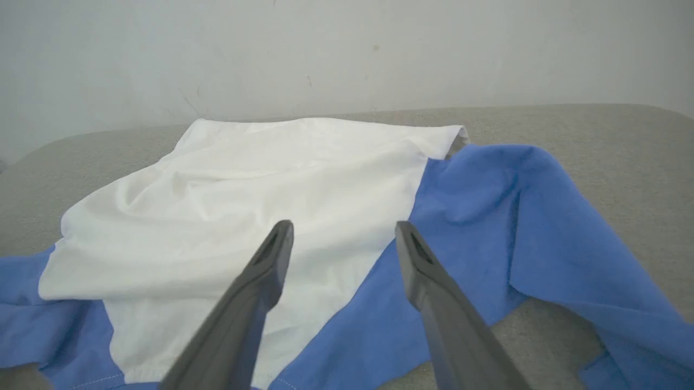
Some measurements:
So which is further, the spot at pixel 340,71 or the spot at pixel 365,197?

The spot at pixel 340,71.

Determine whether the spot at pixel 177,38 is located at a distance greater than 9 inches from the camera. Answer yes or no.

Yes.

hey which is further back, the spot at pixel 203,104 or the spot at pixel 316,154

The spot at pixel 203,104.

I'd like the distance from the camera to the spot at pixel 342,50. [inches] Roughly is fine.

18 inches.

Distance, the spot at pixel 203,104 to the spot at pixel 340,71? [inches] Roughly is fine.

12 inches.

Depth to the spot at pixel 62,74, please. [inches] Roughly is fine.

20 inches.

How far from the spot at pixel 177,38 is the spot at pixel 342,50? [inches] Roughly is fine.

11 inches.

